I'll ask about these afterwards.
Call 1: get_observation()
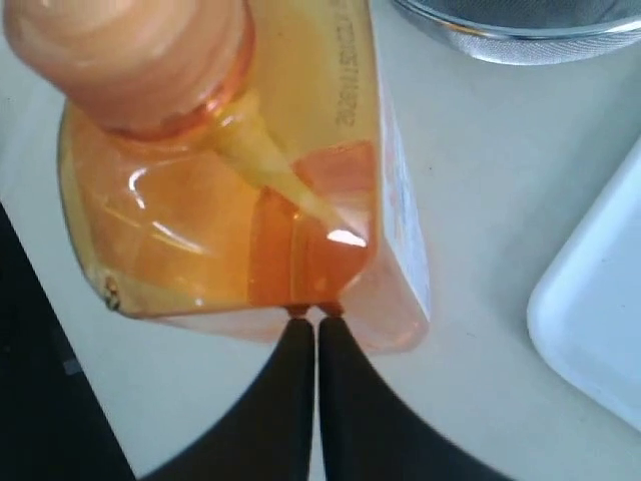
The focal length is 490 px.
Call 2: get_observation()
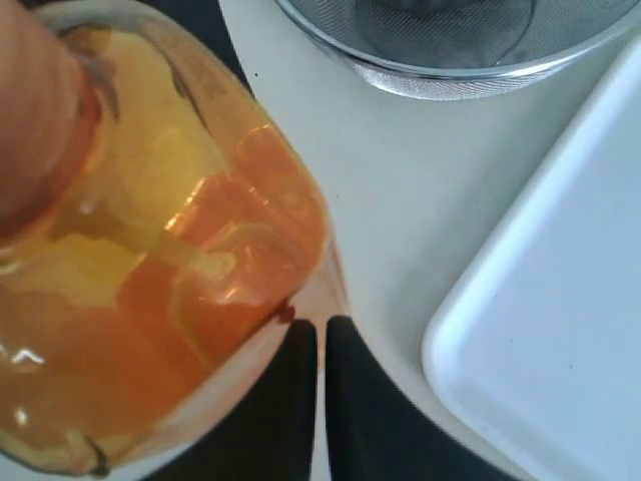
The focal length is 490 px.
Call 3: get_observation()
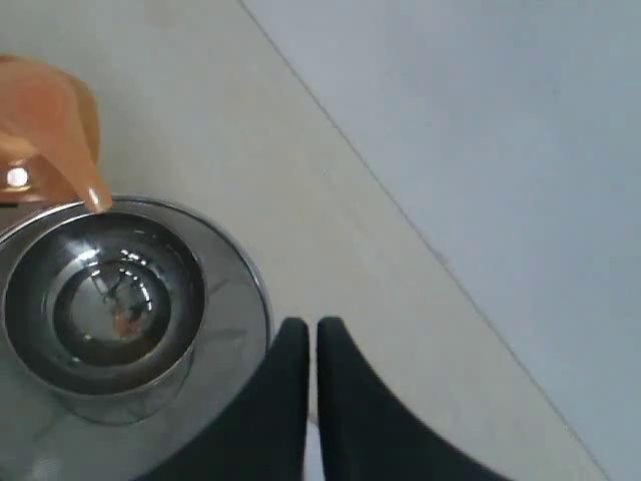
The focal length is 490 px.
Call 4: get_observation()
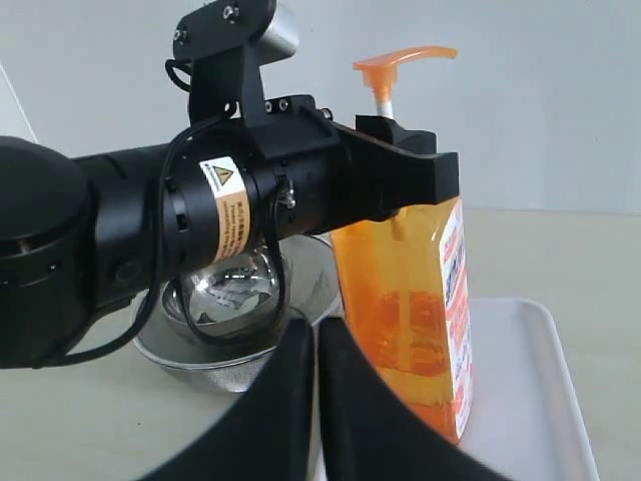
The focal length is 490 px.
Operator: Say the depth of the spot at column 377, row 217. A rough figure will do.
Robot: 26 cm
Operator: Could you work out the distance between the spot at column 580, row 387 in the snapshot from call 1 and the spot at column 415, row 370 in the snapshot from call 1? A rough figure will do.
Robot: 7 cm
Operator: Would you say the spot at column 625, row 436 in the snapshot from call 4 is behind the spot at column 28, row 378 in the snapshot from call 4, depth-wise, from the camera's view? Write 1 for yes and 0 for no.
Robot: 0
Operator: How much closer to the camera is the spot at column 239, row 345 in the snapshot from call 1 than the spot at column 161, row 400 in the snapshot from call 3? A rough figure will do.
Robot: 11 cm
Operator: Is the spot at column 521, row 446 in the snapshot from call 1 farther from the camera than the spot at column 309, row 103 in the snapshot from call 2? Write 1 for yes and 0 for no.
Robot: 0
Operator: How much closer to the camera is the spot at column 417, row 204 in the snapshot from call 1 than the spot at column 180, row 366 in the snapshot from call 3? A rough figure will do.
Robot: 13 cm
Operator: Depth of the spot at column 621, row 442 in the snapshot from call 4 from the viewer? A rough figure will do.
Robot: 37 cm
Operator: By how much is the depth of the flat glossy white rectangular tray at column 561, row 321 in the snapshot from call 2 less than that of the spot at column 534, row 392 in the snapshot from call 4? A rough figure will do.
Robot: 18 cm
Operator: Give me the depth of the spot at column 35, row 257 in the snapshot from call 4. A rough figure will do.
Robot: 17 cm
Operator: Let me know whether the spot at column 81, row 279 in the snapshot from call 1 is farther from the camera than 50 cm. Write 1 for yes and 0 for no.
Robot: 0
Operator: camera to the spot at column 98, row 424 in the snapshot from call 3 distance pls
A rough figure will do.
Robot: 37 cm
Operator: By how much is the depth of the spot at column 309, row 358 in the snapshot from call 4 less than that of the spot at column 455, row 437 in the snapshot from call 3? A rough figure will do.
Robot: 38 cm
